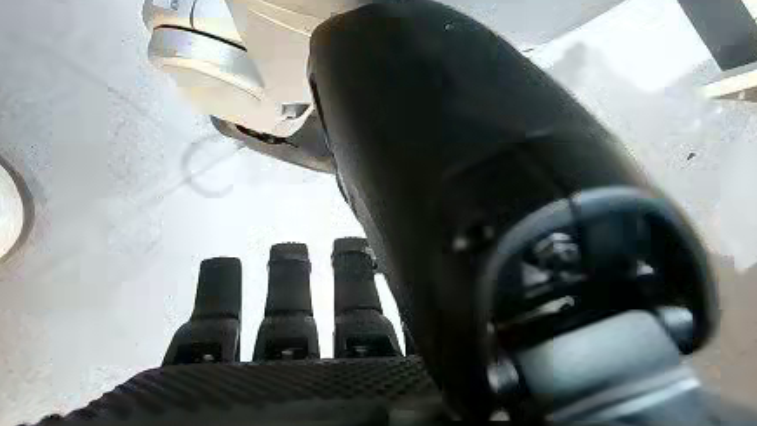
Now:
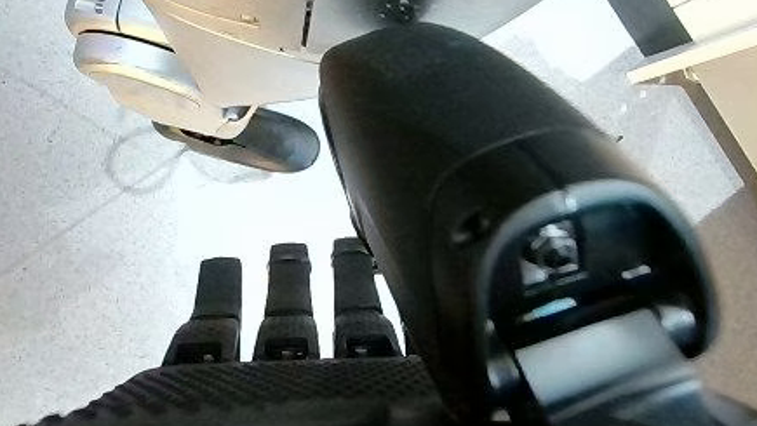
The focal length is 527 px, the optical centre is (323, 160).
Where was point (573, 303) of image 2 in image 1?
on the gripper
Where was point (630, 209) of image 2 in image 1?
on the gripper
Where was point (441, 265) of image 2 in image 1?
on the gripper
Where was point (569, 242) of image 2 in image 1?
on the gripper
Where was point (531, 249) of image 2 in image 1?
on the gripper
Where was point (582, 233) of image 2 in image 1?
on the gripper
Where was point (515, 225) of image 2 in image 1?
on the gripper
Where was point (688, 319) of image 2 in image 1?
on the gripper
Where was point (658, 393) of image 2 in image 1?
on the gripper
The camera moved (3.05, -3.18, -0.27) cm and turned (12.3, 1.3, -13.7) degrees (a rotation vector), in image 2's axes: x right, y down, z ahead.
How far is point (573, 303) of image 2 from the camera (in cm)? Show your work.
In image 1: it moves with the camera, so can't triangulate
Depth by eye ≈ 5.3 cm
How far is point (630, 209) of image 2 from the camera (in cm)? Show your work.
In image 1: it moves with the camera, so can't triangulate
Depth by eye ≈ 4.9 cm
